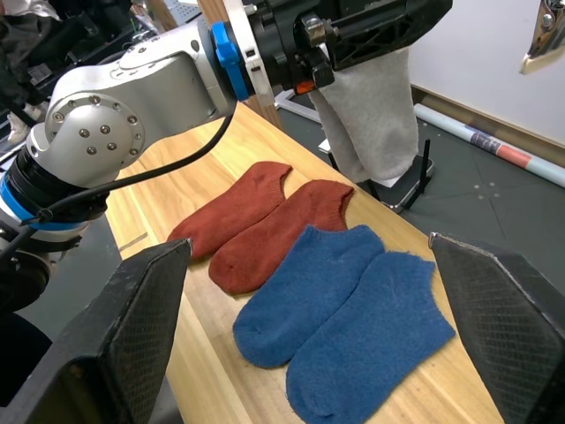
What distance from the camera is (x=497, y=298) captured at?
0.235 ft

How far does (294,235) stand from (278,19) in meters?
0.237

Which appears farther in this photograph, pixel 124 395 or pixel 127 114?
pixel 127 114

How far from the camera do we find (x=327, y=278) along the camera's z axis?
0.339 metres

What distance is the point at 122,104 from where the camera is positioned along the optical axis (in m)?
0.205

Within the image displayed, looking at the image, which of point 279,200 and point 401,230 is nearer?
point 401,230

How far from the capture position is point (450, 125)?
1152 mm

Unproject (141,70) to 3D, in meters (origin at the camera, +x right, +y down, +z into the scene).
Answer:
(-0.083, -0.082, 0.201)

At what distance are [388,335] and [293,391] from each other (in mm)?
93

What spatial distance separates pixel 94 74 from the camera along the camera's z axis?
8.17 inches

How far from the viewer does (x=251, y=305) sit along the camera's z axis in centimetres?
35.1

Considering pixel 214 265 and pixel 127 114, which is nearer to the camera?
pixel 127 114

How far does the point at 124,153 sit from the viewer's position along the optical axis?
224mm

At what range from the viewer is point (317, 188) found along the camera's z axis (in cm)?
42.1

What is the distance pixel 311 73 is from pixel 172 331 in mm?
172

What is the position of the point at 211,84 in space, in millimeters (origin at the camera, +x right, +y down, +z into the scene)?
(-43, -76, 210)

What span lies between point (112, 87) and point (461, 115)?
1.212 meters
